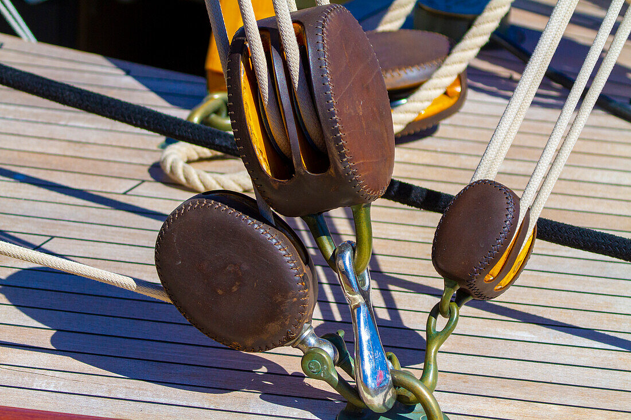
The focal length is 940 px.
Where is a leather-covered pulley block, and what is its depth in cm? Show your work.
Location: (335, 110)
Opposite edges: (304, 10), (323, 211)
Apparent size = sqrt((323 - 304)^2 + (211 - 10)^2) = 202 px
Physical size ≈ 15.9 cm
Depth = focal length * physical size / apparent size = 940 * 15.9 / 202 = 74.0 cm
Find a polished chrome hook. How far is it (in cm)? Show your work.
Location: (365, 334)
Opposite edges: (344, 242), (382, 411)
Apparent size = sqrt((382 - 344)^2 + (411 - 242)^2) = 173 px
Physical size ≈ 15.0 cm
Depth = focal length * physical size / apparent size = 940 * 15.0 / 173 = 81.5 cm
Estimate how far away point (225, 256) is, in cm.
77.0
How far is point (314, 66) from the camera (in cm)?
71.5
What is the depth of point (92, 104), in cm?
116.1
